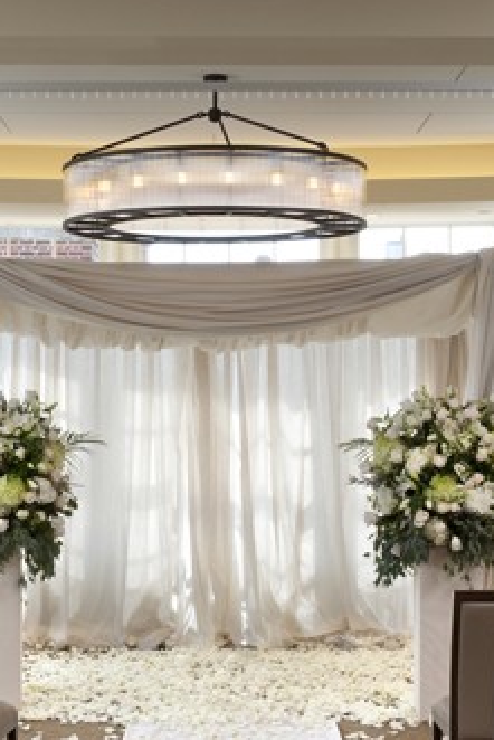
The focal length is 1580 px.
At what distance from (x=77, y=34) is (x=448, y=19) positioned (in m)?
1.48

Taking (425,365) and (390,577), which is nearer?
(390,577)

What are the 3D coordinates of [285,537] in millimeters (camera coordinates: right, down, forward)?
(270, 1190, 11166)

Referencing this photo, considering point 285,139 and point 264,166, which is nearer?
point 264,166

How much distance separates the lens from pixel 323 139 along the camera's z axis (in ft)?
34.0

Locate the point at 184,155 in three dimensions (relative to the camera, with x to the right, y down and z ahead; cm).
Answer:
(-27, -91, 675)

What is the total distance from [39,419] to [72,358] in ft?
8.86

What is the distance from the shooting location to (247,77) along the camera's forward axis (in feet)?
24.0

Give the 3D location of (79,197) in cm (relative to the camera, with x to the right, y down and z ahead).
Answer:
(-75, -77, 706)

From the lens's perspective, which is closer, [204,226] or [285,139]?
[204,226]

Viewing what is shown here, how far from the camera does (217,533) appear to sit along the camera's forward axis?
437 inches

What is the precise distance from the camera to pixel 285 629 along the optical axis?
36.1 feet

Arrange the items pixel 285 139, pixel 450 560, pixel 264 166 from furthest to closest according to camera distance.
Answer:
1. pixel 285 139
2. pixel 450 560
3. pixel 264 166

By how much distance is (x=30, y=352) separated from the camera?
11.2 meters

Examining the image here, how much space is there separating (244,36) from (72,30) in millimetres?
697

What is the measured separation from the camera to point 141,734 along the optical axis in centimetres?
798

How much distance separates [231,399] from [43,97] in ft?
11.2

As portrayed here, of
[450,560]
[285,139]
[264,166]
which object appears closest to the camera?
[264,166]

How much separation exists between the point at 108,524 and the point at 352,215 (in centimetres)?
452

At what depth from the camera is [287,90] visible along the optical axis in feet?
25.5

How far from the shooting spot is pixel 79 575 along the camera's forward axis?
36.5 feet

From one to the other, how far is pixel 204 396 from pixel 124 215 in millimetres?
4263

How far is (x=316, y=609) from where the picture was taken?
36.6ft
